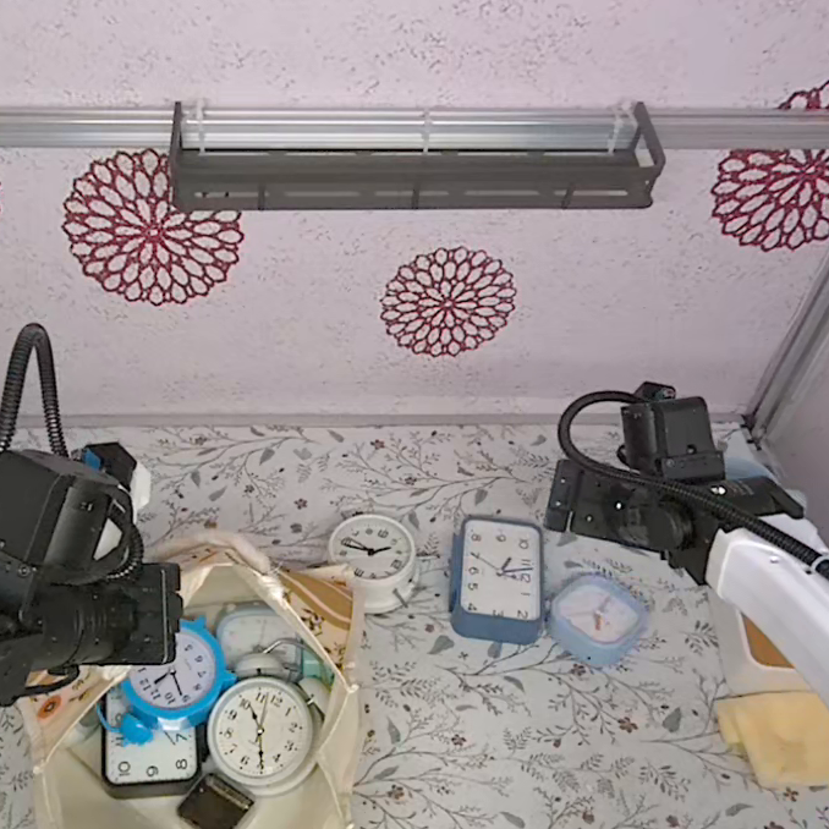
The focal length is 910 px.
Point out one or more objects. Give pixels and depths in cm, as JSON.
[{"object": "white round alarm clock", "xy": [377, 550], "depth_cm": 104.4}]
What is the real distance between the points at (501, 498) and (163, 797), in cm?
56.5
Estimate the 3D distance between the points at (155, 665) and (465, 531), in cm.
58.1
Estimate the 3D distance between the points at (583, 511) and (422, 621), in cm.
27.3
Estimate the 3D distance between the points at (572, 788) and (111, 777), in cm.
45.8
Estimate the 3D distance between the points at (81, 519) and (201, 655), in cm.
44.1
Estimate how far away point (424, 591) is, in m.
1.052
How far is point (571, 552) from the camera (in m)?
1.090
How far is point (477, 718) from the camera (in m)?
0.963
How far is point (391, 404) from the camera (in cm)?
126.7
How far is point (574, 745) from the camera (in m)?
0.945
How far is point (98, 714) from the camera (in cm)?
88.9
